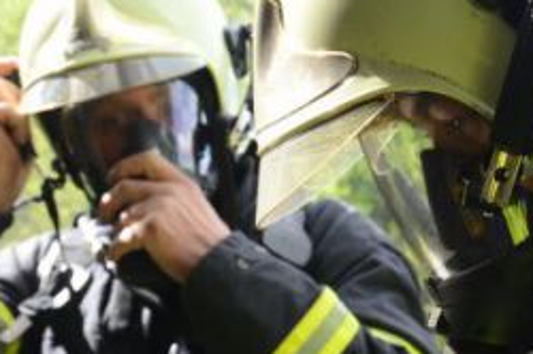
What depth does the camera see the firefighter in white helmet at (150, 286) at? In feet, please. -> 7.5 ft
